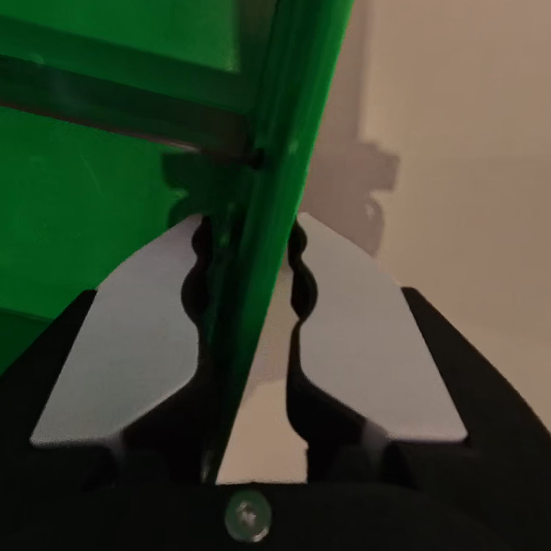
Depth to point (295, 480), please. 269 mm
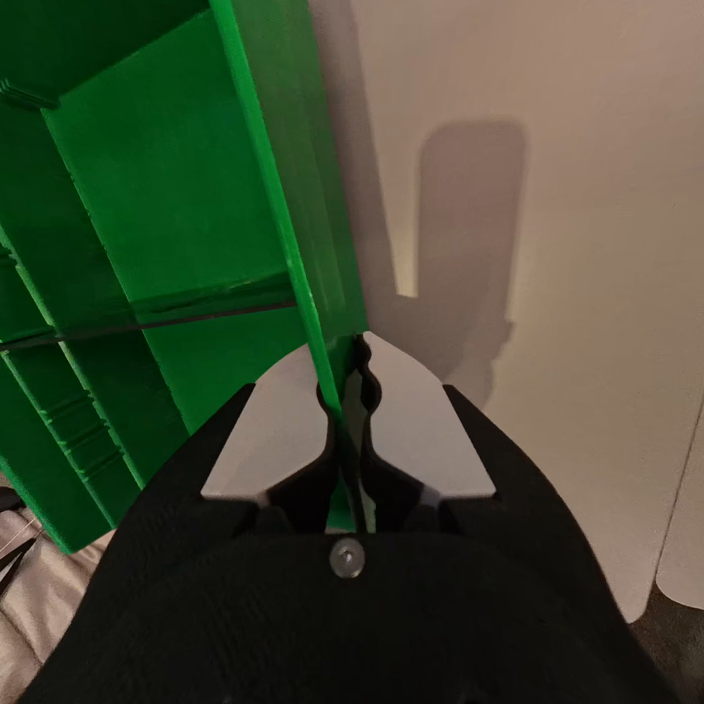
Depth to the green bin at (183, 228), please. 180 mm
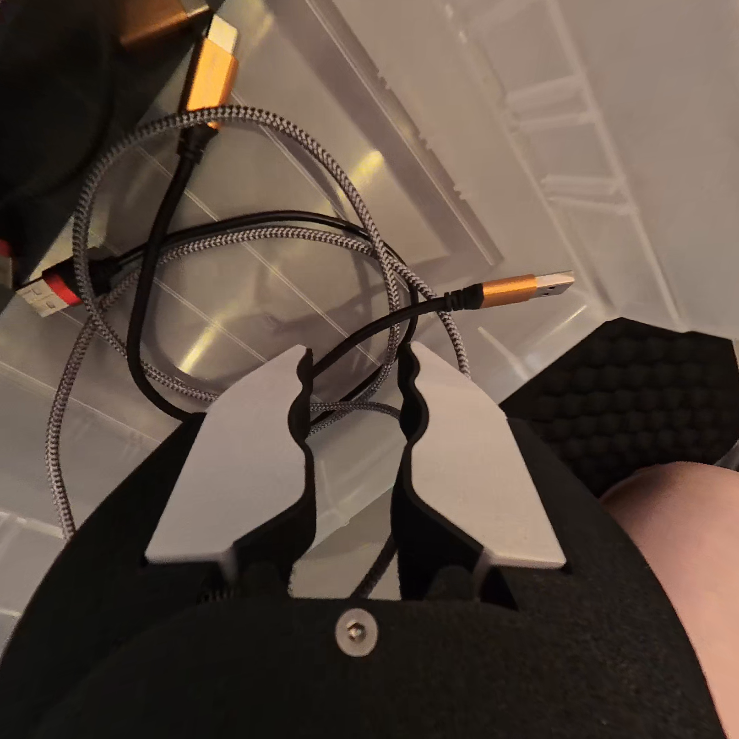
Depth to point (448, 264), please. 163 mm
